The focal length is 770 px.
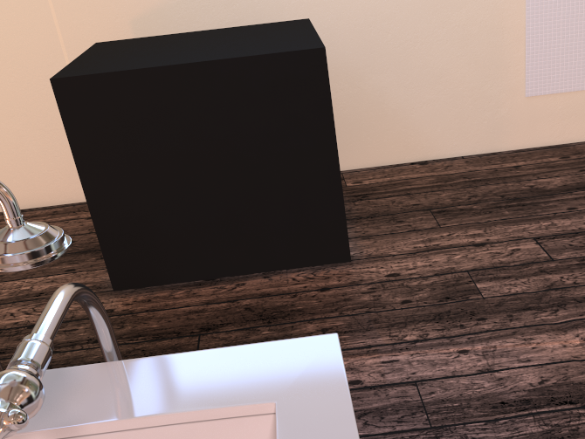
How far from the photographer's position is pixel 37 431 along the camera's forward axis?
89 centimetres

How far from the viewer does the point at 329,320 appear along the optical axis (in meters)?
2.42

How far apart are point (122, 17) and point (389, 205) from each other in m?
1.44

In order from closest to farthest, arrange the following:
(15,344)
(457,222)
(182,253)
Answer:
(15,344), (182,253), (457,222)

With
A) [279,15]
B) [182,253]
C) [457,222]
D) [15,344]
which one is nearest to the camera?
[15,344]

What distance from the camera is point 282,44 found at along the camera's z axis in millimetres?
2662

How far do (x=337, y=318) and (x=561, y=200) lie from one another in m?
1.25

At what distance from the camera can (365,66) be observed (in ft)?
12.0

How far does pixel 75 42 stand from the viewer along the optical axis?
140 inches

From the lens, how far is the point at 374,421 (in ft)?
6.27

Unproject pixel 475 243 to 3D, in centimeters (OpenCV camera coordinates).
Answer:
(68, 9, 284)

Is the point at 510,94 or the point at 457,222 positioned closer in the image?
the point at 457,222

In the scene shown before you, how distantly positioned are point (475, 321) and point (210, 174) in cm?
101

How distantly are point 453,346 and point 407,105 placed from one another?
1.79m

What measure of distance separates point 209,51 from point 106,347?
181 cm

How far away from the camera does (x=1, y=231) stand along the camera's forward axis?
2.02ft

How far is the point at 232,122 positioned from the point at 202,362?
1.67 m

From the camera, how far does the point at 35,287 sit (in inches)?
116

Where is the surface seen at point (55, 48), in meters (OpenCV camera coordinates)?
(-1.05, -0.76, 3.56)

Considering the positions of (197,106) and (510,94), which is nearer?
(197,106)

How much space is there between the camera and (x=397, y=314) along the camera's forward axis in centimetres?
240

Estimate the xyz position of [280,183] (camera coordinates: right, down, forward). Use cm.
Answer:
(-4, -12, 267)

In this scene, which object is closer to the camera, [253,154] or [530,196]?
[253,154]
